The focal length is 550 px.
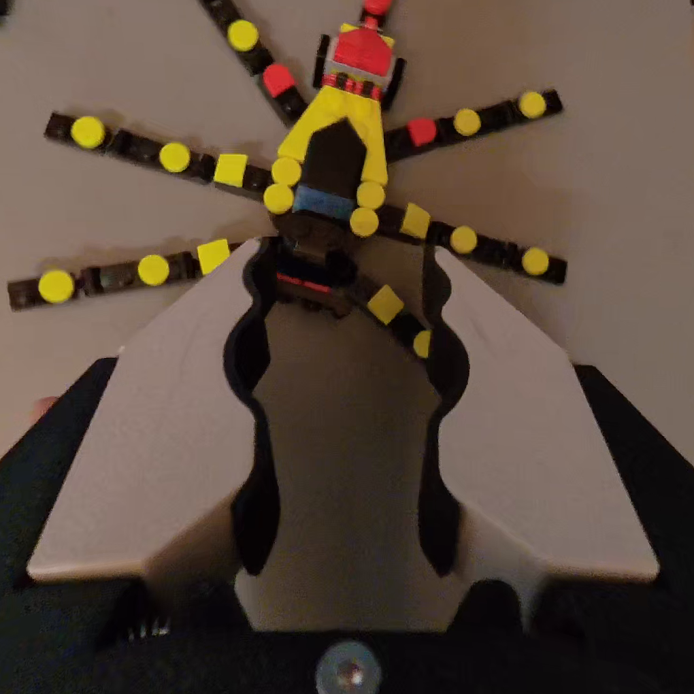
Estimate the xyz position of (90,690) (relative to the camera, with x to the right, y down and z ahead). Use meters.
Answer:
(-0.023, 0.030, 0.052)

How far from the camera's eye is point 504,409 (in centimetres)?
8.5

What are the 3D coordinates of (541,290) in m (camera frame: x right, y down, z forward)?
(0.063, -0.020, 0.175)

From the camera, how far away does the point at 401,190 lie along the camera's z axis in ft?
0.56

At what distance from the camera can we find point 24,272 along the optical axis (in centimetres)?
15.4

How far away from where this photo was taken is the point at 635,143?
0.18m

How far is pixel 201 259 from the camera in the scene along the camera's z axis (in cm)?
15.5

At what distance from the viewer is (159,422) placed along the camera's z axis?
0.275 feet

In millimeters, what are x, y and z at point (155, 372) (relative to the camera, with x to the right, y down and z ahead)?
(-32, 3, 93)

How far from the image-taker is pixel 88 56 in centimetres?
16.0

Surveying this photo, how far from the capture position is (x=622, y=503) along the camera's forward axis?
0.07 meters

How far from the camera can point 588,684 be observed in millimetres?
52
